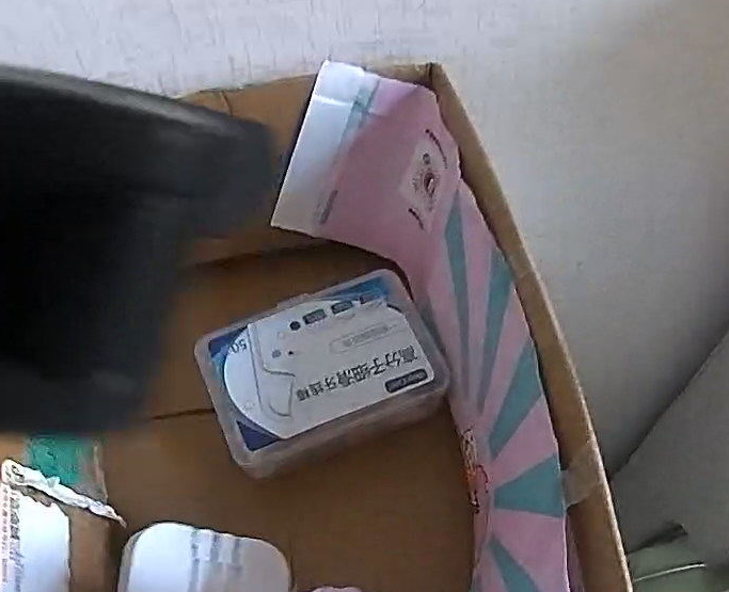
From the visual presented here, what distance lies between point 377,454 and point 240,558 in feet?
0.24

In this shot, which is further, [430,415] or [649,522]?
[649,522]

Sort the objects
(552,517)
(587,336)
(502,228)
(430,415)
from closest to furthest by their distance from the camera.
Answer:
(552,517) < (502,228) < (430,415) < (587,336)

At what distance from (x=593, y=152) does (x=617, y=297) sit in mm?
105

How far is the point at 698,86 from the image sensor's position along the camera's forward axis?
0.25 m

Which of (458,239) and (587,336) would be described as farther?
(587,336)

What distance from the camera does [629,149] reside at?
0.28 m

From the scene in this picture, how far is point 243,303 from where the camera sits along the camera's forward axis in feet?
0.92

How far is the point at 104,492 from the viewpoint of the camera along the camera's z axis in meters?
0.23

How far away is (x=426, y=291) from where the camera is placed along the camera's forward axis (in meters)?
0.26

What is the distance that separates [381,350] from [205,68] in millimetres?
128

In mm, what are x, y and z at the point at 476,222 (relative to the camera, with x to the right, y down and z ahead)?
(36, -24, 208)

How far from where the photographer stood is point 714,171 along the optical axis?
286 mm

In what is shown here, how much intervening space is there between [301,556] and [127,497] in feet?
0.24

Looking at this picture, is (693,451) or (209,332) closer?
(209,332)

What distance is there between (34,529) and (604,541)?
0.15 m

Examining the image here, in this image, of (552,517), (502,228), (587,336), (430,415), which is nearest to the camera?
(552,517)

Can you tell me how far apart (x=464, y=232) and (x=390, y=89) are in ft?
0.21

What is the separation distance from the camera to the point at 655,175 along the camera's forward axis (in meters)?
0.29

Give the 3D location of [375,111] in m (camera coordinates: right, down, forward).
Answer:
(0.006, -0.072, 0.248)

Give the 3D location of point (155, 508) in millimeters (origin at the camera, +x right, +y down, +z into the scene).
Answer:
(-78, 78, 227)

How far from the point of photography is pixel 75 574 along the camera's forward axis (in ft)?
0.57

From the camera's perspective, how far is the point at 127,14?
218mm
